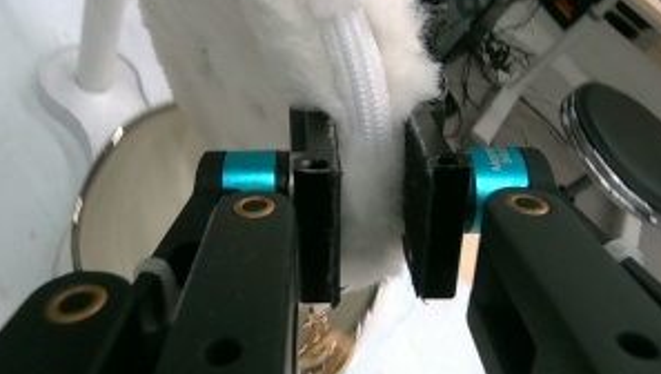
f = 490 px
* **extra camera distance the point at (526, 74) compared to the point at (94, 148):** 140.1cm.
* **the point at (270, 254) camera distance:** 6.5cm.
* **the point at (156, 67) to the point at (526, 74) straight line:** 159.2cm.
